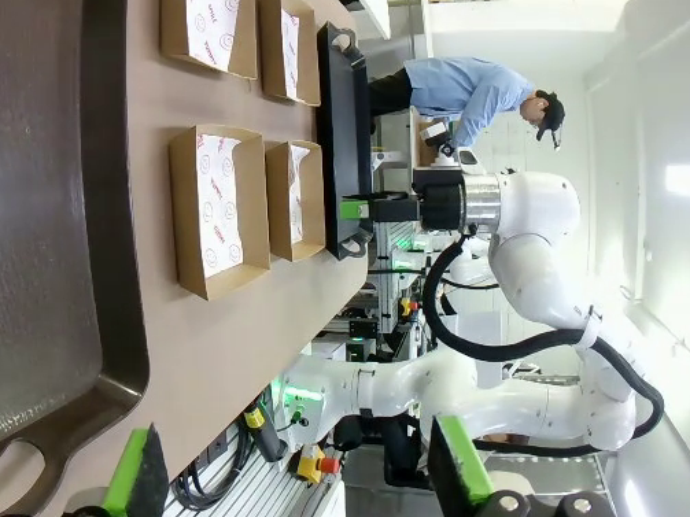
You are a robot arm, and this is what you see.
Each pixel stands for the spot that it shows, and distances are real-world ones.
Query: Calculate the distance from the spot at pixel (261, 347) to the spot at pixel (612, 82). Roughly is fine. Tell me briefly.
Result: I'd say 4.4 m.
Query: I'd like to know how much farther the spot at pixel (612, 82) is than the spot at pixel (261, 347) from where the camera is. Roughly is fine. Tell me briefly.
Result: Around 3.3 m, I think.
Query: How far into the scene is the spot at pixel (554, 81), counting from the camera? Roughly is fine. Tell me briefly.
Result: I'd say 4.2 m.
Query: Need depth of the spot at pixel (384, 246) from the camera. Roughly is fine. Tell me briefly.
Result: Around 2.6 m.
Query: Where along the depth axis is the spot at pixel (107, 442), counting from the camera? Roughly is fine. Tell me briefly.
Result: Maybe 0.3 m.
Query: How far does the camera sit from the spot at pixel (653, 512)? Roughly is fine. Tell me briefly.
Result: It's roughly 2.7 m from the lens.
